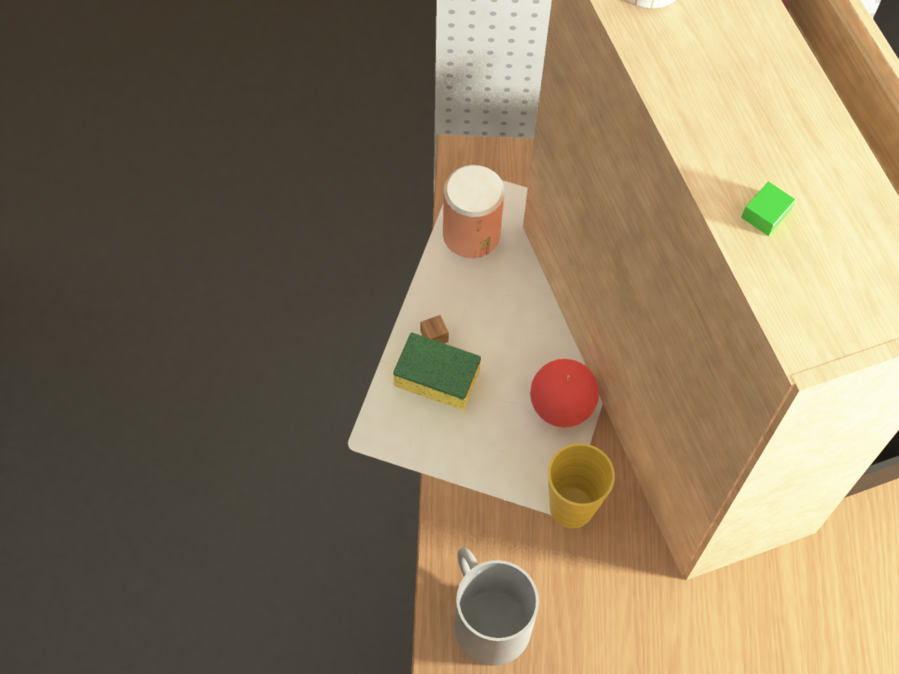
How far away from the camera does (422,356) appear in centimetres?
165.8

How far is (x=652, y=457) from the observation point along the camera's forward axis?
155.0 centimetres

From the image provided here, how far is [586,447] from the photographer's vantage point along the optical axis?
5.045ft

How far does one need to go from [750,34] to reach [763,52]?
22 millimetres

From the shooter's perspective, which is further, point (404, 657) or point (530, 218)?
point (404, 657)

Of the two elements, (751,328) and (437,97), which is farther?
(437,97)

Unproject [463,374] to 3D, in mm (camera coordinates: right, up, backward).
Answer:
(17, -44, -1649)

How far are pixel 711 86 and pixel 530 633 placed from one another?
61.8 centimetres

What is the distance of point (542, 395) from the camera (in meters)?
1.61

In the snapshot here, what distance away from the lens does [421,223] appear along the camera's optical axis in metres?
2.63

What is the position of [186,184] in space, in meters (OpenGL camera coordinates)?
(-0.505, 0.293, -2.661)

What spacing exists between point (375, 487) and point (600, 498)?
935 mm

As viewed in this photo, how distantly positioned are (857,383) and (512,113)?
1.18 meters

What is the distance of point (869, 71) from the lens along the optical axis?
4.263 ft

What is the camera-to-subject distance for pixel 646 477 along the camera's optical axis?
1594mm

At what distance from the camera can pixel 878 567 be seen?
1592mm

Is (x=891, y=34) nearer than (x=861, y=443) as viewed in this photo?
No
